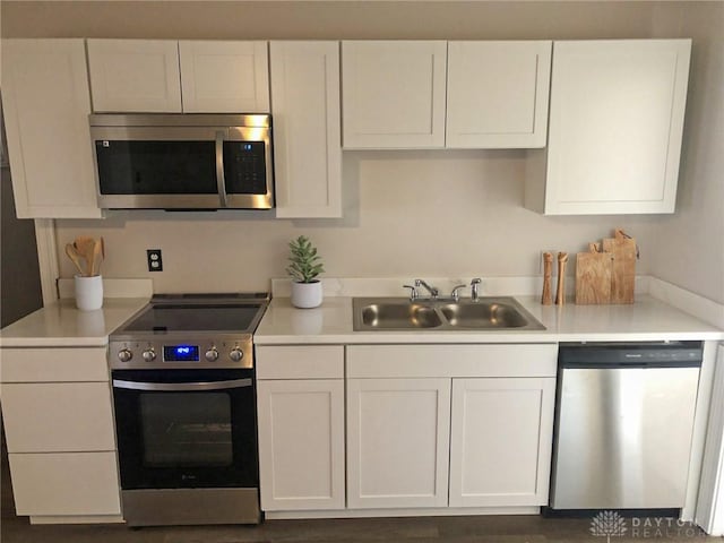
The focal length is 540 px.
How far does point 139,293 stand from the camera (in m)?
2.78

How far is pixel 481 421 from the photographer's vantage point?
2.30 metres

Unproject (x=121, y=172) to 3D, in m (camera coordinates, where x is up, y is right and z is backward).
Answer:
(0.43, -1.05, -2.34)

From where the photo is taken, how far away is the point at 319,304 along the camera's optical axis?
2635mm

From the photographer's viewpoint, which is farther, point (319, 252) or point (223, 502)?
point (319, 252)

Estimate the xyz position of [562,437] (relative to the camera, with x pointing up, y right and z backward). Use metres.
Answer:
(-0.71, 0.86, -2.29)

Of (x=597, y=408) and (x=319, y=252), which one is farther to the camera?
(x=319, y=252)

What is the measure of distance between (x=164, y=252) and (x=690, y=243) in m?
2.56

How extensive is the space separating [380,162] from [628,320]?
1.38 m

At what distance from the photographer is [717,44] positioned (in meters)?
2.28

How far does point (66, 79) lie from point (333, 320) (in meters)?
1.55

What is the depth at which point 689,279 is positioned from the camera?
2.51 m

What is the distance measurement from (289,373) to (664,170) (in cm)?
190

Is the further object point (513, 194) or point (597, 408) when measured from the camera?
point (513, 194)

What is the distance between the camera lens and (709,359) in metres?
2.24

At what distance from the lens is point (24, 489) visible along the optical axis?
2316 mm

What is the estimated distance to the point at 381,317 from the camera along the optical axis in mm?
2738

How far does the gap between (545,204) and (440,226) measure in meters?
0.55

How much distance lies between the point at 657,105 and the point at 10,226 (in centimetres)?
390

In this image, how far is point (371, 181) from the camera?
2.73m

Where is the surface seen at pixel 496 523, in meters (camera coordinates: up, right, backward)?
(-1.14, 0.60, -2.42)
